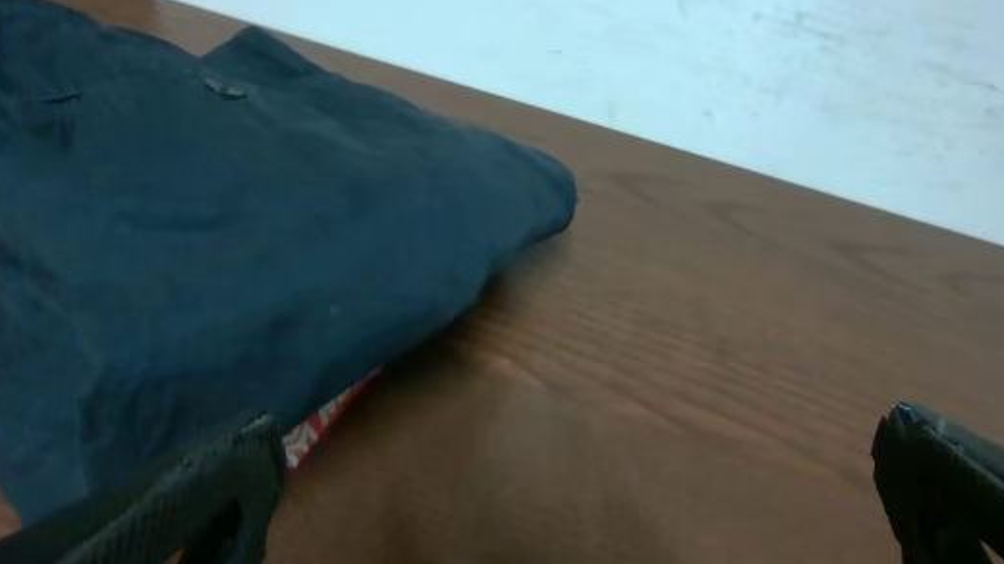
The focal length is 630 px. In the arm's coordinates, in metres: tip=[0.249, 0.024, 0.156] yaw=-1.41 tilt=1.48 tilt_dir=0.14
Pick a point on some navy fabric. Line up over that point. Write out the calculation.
Navy fabric: at (236, 223)
Spot straight below the gripper: below the picture
Error right in the picture ~ -0.107 m
Error up in the picture ~ 0.119 m
Picture right, in the arm's axes = (cos(yaw), sin(yaw)) = (cos(-1.41), sin(-1.41)) = (0.160, -0.987)
Picture up, in the arm's axes = (-sin(yaw), cos(yaw)) = (0.987, 0.160)
Move = error right * picture right + error up * picture up = -0.107 * (0.160, -0.987) + 0.119 * (0.987, 0.160) = (0.100, 0.125) m
New position = tip + move = (0.249, 0.024) + (0.100, 0.125) = (0.349, 0.149) m
Distance to move = sqrt(0.100**2 + 0.125**2) = 0.160 m
Already lined up (within 0.02 m)? 0.160 >= 0.02, so no
